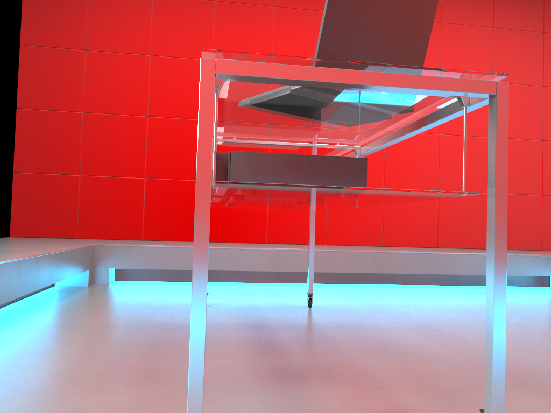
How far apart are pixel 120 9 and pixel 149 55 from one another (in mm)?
430

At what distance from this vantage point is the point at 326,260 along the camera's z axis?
3198 millimetres

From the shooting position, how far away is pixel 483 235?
4226mm

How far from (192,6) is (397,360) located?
342 centimetres

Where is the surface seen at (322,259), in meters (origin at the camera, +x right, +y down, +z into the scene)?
(0.31, 0.35, 3.19)

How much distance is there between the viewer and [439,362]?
146 cm

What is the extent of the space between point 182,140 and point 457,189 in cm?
242

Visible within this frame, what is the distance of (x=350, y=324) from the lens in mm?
2004

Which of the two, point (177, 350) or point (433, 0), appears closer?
point (433, 0)

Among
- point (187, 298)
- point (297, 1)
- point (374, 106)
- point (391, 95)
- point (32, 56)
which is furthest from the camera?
point (297, 1)

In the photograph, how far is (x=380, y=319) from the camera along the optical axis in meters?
2.13

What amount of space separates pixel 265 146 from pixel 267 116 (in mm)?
464

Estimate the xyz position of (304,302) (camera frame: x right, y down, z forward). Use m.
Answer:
(0.15, 0.51, 2.53)

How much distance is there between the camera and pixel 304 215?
4004mm

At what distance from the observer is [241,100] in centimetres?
108

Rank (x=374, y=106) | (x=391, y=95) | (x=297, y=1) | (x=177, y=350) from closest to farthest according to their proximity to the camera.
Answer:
(x=391, y=95) < (x=374, y=106) < (x=177, y=350) < (x=297, y=1)

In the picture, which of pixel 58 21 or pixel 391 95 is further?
pixel 58 21

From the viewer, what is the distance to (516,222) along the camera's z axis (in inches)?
168

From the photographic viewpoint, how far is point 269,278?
3.34 meters

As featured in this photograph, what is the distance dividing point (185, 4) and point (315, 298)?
2692 mm

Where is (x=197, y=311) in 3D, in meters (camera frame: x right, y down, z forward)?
(-0.12, 0.17, 0.77)

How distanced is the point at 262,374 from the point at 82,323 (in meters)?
0.91

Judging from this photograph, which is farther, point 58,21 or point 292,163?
point 58,21
